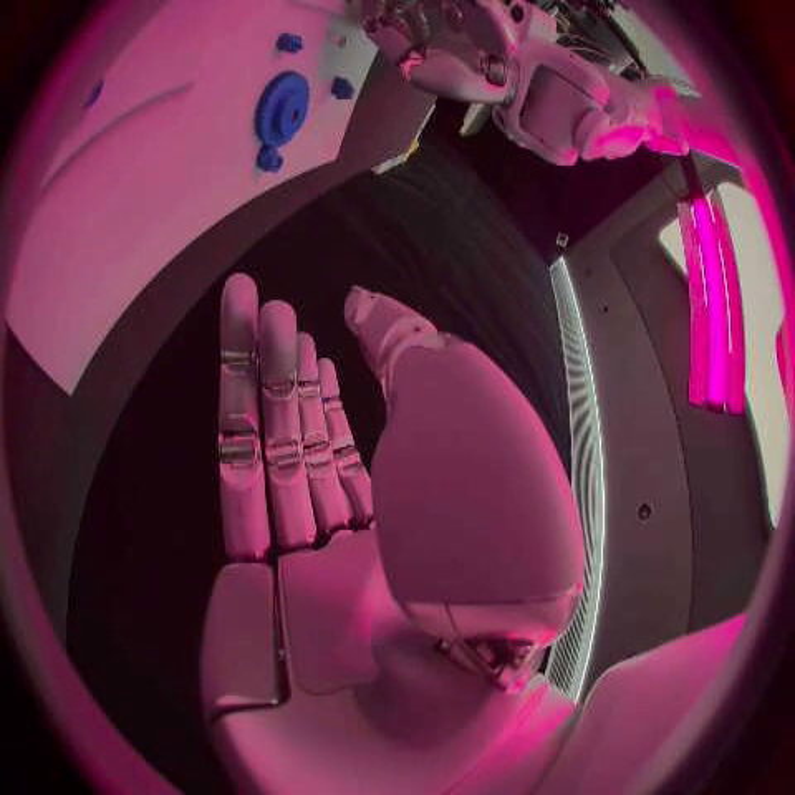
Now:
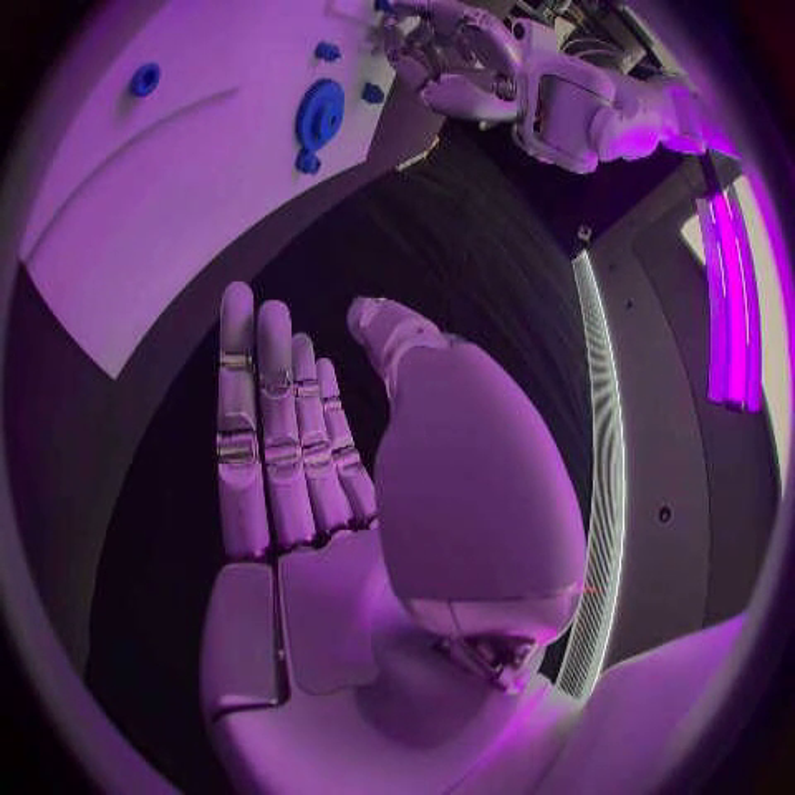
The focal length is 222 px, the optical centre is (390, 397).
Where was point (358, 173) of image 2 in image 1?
[327, 172]
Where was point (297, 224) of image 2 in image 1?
[261, 226]
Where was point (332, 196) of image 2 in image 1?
[299, 196]
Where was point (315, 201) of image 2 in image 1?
[280, 201]
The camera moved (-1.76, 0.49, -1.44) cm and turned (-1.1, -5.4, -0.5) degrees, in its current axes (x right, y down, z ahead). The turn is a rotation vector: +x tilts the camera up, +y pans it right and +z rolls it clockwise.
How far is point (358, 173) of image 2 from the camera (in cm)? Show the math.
Same point in image 1: (327, 172)
Lens distortion: too large to triangulate
Depth ~ 30.6 cm
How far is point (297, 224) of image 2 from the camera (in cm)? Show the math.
Same point in image 1: (261, 226)
Lens distortion: too large to triangulate
Depth ~ 25.4 cm
